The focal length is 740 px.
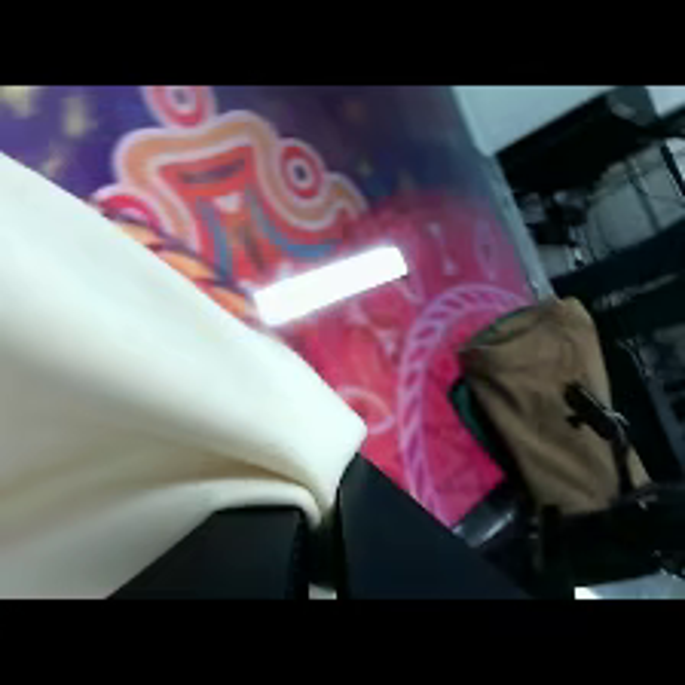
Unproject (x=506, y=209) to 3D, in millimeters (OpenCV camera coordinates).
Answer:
(293, -227, 1152)

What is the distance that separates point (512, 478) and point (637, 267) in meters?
1.445

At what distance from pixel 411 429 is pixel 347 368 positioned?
4.39 inches

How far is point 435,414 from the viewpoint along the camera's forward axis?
34.55 inches

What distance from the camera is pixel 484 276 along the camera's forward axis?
3.459 feet

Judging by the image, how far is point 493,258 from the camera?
3.568 feet

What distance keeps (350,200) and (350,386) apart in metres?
0.246

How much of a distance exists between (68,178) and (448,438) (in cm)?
51.3

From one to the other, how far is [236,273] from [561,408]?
431 mm

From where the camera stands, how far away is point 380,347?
2.805ft

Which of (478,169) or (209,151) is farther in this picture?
(478,169)

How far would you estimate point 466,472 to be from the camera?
884 millimetres

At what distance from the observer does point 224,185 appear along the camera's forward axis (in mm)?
767

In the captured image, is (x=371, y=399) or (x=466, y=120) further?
(x=466, y=120)

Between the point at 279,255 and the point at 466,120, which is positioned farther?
the point at 466,120

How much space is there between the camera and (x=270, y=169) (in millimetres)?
818

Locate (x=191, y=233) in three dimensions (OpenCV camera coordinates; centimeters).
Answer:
(-12.4, -11.6, 71.0)

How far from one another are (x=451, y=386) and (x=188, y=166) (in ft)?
1.349

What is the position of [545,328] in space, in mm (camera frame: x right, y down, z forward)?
(282, -31, 914)

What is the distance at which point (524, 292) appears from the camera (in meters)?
1.113

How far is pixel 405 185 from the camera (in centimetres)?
98.8
